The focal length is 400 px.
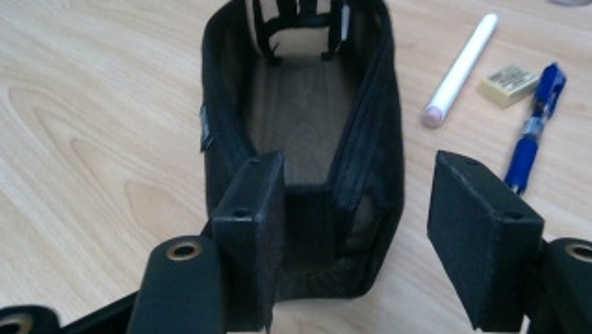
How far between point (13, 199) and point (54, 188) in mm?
21

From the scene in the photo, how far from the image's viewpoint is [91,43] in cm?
34.4

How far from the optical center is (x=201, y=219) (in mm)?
212

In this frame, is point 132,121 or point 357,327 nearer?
point 357,327

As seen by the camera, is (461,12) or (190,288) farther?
(461,12)

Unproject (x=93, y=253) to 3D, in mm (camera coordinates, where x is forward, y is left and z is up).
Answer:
(203, 99, -42)

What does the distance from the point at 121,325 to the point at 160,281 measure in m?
0.013

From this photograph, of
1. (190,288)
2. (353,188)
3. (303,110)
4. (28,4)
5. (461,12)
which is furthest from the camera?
(28,4)

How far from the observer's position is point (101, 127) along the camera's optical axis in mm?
269

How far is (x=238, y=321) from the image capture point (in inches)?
3.02

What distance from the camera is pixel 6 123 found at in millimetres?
277

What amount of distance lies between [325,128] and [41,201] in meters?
0.165

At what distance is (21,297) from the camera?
18.9cm

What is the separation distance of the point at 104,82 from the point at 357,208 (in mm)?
252

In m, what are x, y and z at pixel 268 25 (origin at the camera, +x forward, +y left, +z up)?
(0.290, 0.019, 0.102)

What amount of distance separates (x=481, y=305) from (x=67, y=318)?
174 mm

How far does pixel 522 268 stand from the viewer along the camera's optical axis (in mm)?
71

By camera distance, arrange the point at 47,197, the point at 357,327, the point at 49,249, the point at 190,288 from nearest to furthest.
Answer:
the point at 190,288, the point at 357,327, the point at 49,249, the point at 47,197

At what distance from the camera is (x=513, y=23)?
0.332m

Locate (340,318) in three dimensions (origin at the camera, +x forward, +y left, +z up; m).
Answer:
(0.171, -0.019, -0.065)

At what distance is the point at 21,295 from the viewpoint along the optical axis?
0.622ft

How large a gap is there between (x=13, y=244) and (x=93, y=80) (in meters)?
0.141

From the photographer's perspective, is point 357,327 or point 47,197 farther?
point 47,197
